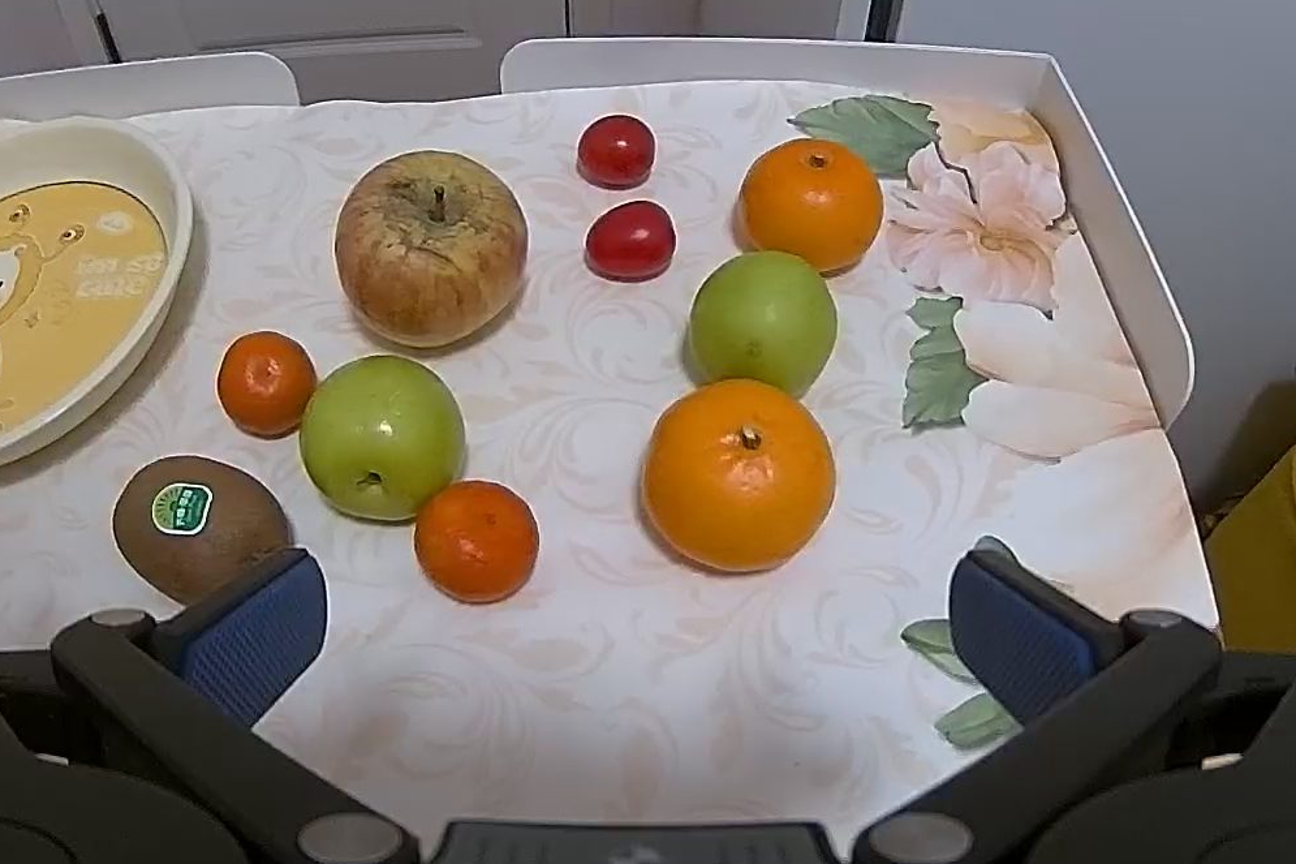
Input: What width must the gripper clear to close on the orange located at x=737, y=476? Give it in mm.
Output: Somewhere near 58 mm.
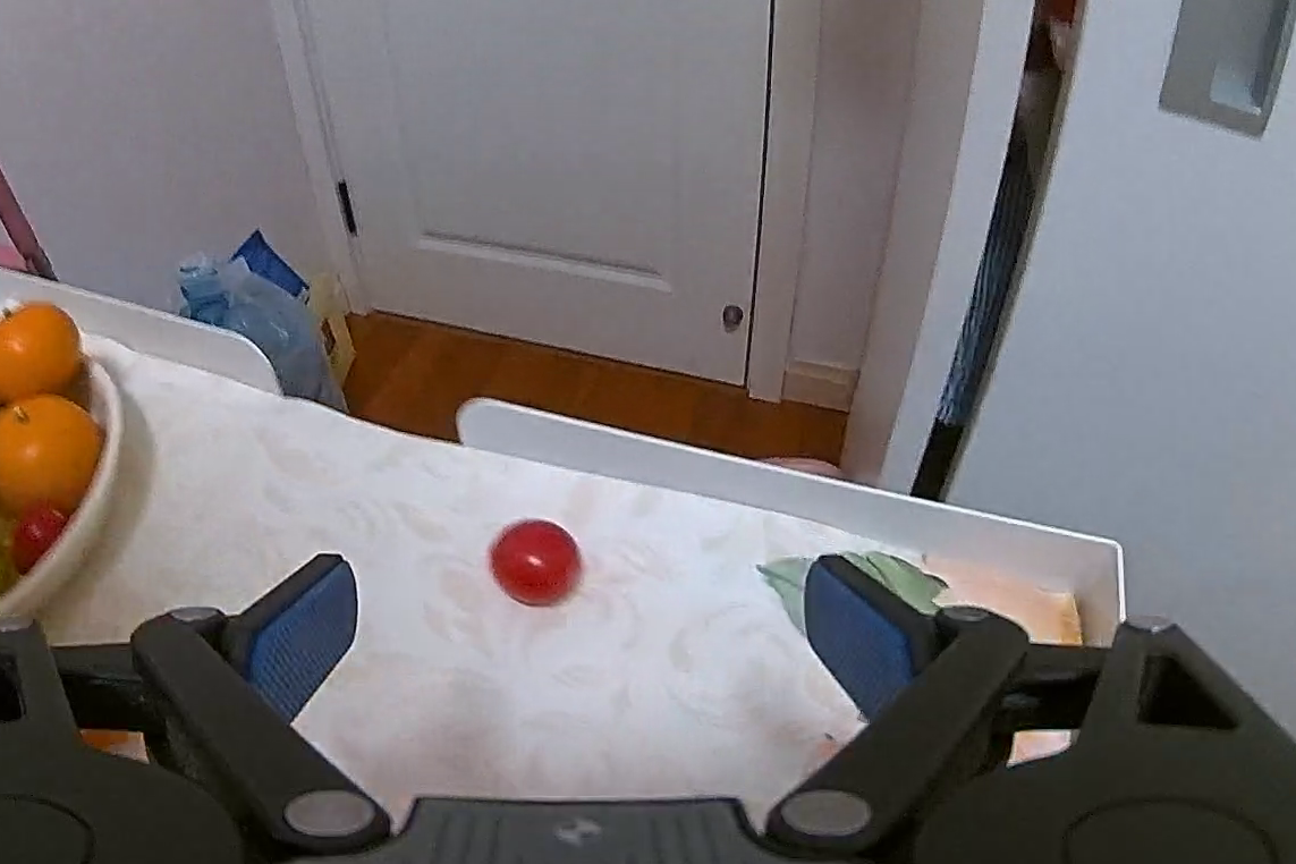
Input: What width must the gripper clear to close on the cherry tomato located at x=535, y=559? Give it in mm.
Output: Somewhere near 33 mm.
